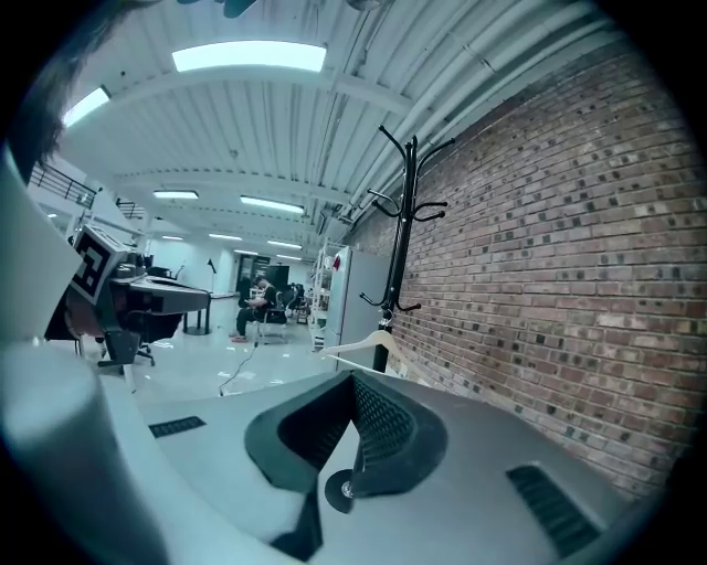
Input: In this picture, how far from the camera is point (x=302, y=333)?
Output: about 12.2 feet
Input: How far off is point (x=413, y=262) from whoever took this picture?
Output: about 5.1 feet
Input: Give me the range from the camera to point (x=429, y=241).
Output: about 4.5 feet
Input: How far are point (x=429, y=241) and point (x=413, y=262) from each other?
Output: about 0.8 feet
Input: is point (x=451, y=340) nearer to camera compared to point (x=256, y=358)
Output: yes
